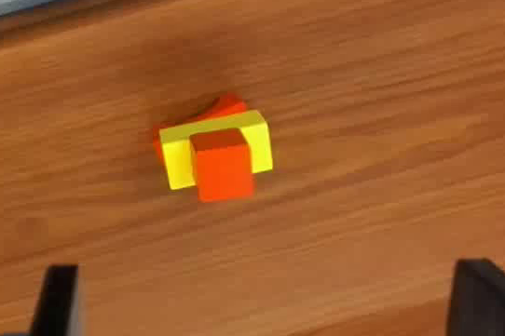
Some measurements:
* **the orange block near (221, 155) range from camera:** 36 centimeters
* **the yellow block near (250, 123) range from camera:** 39 centimeters
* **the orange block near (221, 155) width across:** 3 centimeters
